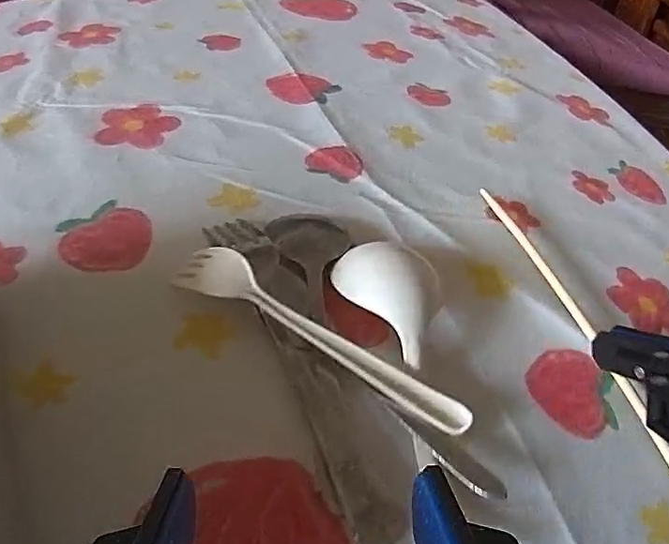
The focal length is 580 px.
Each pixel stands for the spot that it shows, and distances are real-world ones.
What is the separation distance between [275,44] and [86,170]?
0.220 metres

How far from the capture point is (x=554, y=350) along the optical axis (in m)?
0.269

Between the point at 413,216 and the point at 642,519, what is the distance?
7.79 inches

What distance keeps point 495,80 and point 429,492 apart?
449 millimetres

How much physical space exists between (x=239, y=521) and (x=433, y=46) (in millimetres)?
460

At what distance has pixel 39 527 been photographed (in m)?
0.170

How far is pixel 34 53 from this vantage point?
41.2 centimetres

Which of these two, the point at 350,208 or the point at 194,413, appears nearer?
the point at 194,413

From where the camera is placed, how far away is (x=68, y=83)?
14.89 inches

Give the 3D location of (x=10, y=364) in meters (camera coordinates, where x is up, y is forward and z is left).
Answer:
(-0.036, 0.214, 0.137)

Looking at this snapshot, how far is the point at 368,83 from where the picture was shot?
43.0 cm

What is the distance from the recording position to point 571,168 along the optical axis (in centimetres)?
39.9

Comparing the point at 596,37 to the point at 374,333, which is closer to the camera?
the point at 374,333

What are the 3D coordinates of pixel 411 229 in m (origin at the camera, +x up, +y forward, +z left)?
(0.024, 0.313, -0.042)

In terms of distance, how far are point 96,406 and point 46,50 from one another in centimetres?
35.0

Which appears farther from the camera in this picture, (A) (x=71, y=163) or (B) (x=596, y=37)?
(B) (x=596, y=37)

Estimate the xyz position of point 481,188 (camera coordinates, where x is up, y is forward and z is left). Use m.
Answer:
(0.054, 0.354, -0.093)

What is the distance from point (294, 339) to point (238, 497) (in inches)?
2.99

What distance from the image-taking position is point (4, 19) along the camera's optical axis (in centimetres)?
46.6

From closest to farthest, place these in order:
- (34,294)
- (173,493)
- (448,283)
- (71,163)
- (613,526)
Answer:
(173,493)
(613,526)
(34,294)
(448,283)
(71,163)

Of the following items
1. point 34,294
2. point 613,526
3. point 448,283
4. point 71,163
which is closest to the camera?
point 613,526

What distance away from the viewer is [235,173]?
12.78 inches

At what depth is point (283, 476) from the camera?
203 mm
